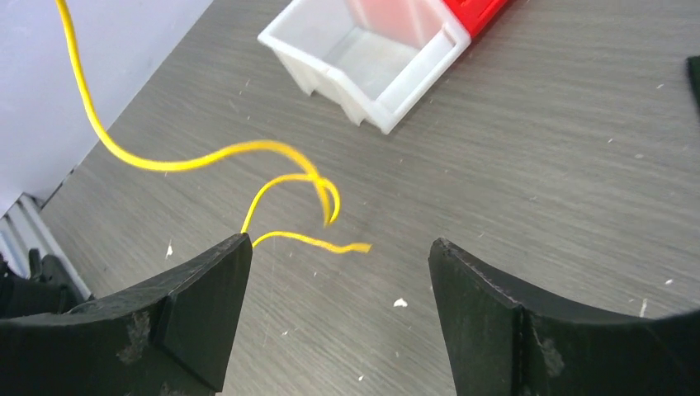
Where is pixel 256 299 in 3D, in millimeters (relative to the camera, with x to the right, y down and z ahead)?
(-84, 92, 335)

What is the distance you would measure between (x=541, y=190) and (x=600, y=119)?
0.248 feet

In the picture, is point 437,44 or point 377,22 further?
point 377,22

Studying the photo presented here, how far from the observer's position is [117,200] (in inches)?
19.69

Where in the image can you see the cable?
[206, 157]

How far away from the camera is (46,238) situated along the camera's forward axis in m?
0.532

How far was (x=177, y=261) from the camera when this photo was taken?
399 millimetres

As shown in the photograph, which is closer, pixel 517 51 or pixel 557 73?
pixel 557 73

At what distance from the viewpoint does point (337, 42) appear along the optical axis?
1.451ft

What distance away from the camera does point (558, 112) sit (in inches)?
11.59

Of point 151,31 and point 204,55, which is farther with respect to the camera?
point 151,31

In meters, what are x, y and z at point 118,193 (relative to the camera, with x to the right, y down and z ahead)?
(-0.325, -0.013, 0.507)

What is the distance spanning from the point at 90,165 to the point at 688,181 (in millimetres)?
731

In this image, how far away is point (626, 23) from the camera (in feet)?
0.996

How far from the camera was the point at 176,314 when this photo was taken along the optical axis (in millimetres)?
86

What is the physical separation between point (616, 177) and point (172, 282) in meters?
0.293

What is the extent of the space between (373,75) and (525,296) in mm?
355

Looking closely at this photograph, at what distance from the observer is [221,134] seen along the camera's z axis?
0.467 meters
